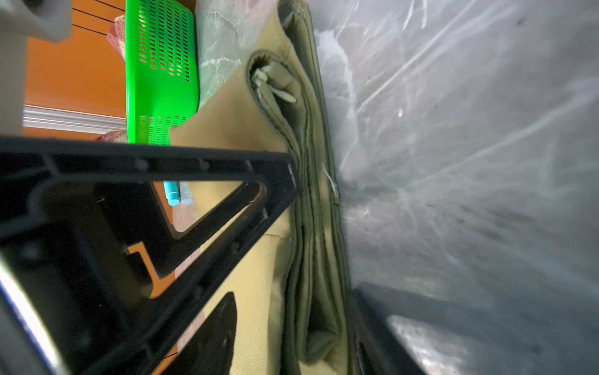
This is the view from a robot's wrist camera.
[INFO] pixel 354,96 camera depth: 9.7 cm.
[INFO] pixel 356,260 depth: 9.6 cm.
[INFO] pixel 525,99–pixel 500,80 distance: 0.8 cm.
